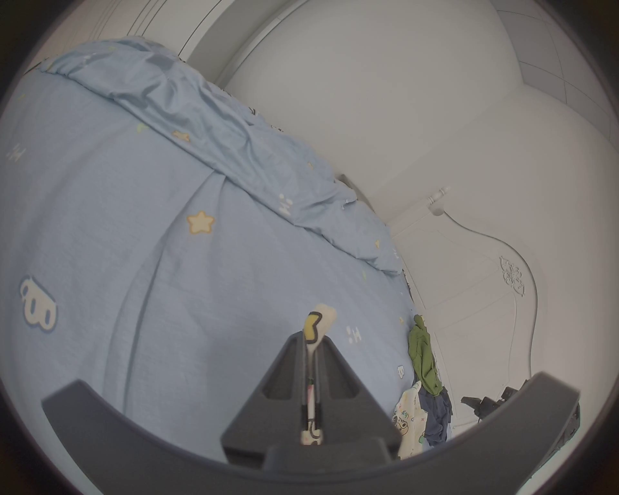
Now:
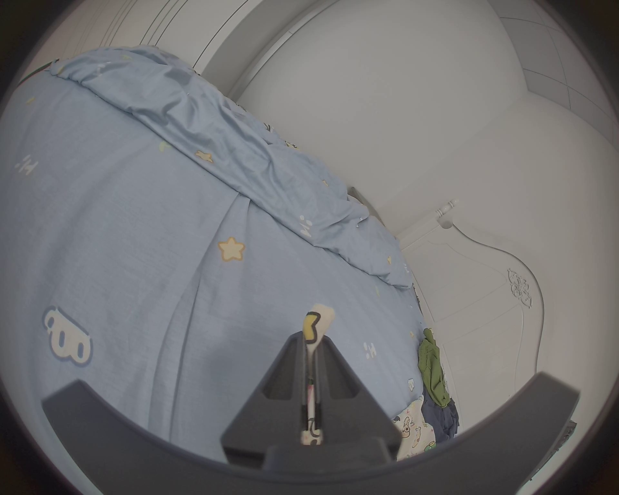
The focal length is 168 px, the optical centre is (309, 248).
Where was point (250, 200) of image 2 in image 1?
[225, 177]
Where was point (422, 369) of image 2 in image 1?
[412, 356]
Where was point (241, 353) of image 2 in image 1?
[202, 328]
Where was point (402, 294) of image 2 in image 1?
[391, 280]
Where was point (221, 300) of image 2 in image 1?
[184, 272]
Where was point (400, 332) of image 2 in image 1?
[389, 318]
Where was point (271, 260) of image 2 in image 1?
[243, 235]
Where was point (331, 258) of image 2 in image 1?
[313, 238]
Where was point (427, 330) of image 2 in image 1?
[418, 316]
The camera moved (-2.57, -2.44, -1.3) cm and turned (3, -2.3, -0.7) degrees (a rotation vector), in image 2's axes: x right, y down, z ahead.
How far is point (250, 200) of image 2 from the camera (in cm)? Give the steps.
Same point in image 1: (225, 177)
Lens distortion: too large to triangulate
Depth ≈ 27.9 cm
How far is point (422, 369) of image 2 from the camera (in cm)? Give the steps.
Same point in image 1: (412, 356)
Lens distortion: too large to triangulate
Depth ≈ 39.6 cm
